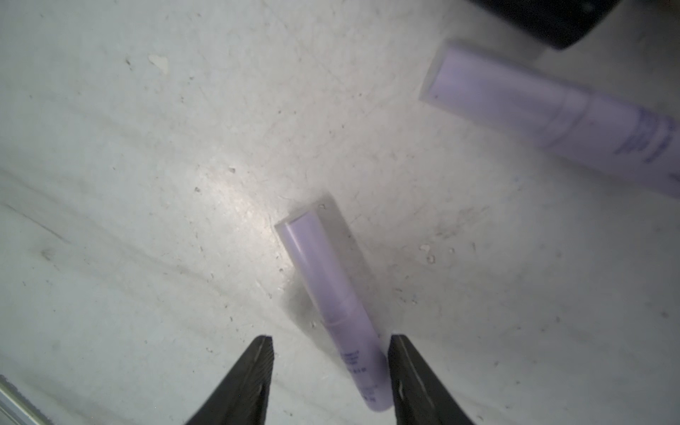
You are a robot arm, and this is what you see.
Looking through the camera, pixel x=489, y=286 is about 9 cm away.
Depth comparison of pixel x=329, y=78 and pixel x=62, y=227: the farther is pixel x=62, y=227.
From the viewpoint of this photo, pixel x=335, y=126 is 9 cm away.
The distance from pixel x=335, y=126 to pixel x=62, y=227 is 15 cm.
